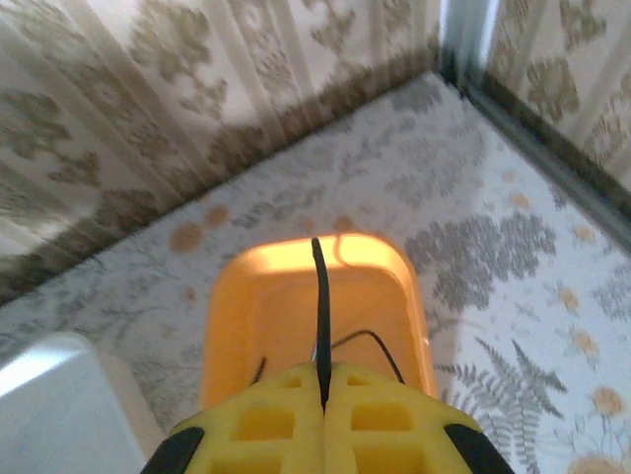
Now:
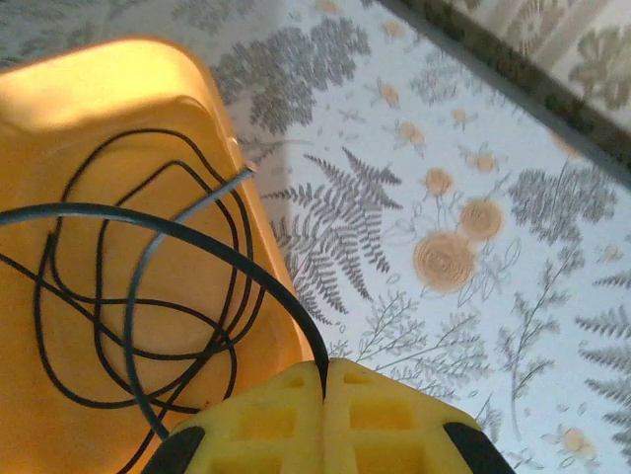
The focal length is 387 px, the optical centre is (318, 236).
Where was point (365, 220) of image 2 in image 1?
[522, 418]
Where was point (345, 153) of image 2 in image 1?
[514, 346]
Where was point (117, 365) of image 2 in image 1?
out of view
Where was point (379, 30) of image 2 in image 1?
[568, 232]
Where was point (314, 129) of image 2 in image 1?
[488, 316]
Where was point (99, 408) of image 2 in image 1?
out of view
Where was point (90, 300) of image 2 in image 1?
hidden
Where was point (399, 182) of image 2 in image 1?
[565, 390]
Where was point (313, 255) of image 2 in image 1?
hidden
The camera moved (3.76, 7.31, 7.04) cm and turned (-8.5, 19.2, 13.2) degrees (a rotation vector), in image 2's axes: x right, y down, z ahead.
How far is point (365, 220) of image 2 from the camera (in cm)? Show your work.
Same point in image 1: (522, 418)
Lens distortion: small
Without the rotation = (522, 418) rotated by (8.5, -19.2, -13.2) degrees = (395, 307)
Parallax in y = 307 - 220 = 87 px
Pixels from centre = 307 - 236 = 71 px
Depth = (focal length × move down - pixels from centre × move ahead) / parallax = (387 × 7.31 - 71 × 7.04) / 87 = (2828.97 - 499.84) / 87 = 2329.13 / 87 = 26.8 cm
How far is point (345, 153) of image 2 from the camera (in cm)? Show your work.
Same point in image 1: (514, 346)
Lens distortion: small
Without the rotation = (514, 346) rotated by (8.5, -19.2, -13.2) degrees = (379, 250)
Parallax in y = 250 - 153 = 97 px
Pixels from centre = 250 - 236 = 14 px
Depth = (focal length × move down - pixels from centre × move ahead) / parallax = (387 × 7.31 - 14 × 7.04) / 97 = (2828.97 - 98.56) / 97 = 2730.41 / 97 = 28.1 cm
